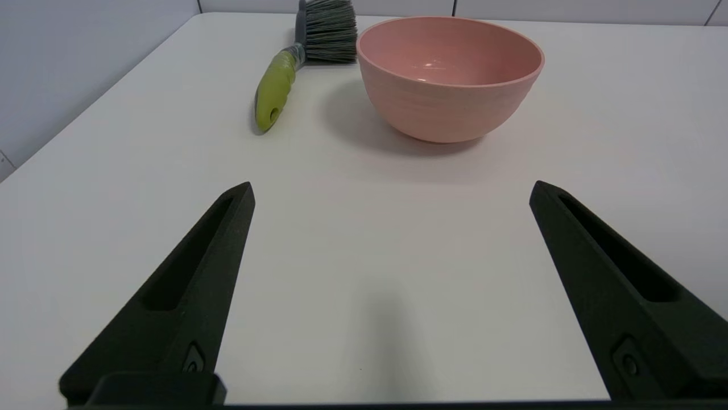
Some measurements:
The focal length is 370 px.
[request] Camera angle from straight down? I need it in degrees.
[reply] 47
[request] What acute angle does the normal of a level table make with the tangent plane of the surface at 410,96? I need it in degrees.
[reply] 12
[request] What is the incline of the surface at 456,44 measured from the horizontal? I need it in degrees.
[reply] 74
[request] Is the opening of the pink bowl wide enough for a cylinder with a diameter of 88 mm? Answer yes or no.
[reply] yes
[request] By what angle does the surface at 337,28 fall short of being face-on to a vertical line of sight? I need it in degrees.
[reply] 25
